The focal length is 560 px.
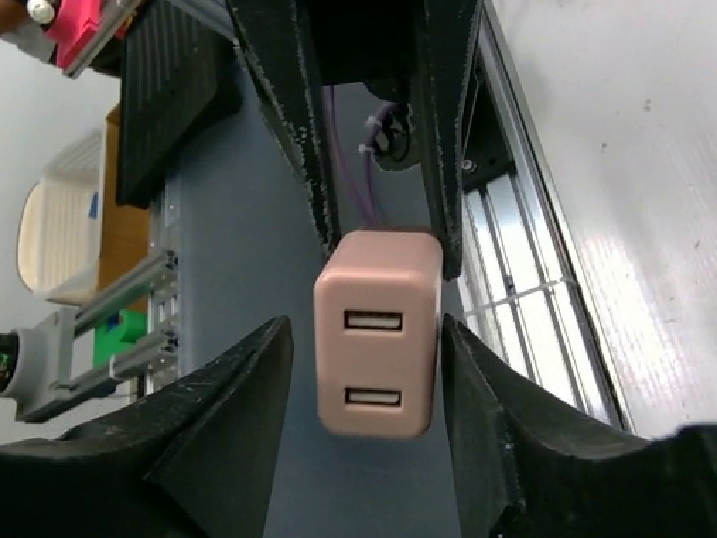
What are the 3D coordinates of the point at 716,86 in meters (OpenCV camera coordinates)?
(0.248, -0.127, 0.369)

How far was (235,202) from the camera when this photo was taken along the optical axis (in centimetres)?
73.1

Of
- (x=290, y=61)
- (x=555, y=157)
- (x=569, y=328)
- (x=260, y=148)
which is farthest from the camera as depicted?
(x=260, y=148)

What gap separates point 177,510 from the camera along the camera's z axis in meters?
0.072

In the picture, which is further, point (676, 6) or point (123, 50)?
point (123, 50)

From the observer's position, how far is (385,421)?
130mm

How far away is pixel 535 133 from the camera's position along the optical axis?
457mm

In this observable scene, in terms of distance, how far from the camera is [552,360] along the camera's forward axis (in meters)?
0.402

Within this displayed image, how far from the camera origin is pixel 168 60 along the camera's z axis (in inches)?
36.15

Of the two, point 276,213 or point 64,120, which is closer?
point 276,213

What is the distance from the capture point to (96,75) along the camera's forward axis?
1.711 metres

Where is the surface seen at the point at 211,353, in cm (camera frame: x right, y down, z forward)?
(-17.9, 10.3, 68.9)

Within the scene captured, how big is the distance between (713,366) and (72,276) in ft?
4.317

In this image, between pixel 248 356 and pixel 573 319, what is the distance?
0.338 m

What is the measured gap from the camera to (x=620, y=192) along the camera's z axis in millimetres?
398

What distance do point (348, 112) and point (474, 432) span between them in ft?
1.860

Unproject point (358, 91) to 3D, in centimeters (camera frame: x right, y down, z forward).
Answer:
(0.0, -19.9, 61.8)

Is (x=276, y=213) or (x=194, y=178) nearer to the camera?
(x=276, y=213)

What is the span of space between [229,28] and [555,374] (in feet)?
1.955

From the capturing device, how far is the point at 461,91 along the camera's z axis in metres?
0.138

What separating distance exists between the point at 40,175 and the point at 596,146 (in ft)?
4.393

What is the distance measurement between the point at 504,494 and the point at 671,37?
0.443 meters

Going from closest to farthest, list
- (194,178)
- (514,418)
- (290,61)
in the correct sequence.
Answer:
(514,418) → (290,61) → (194,178)
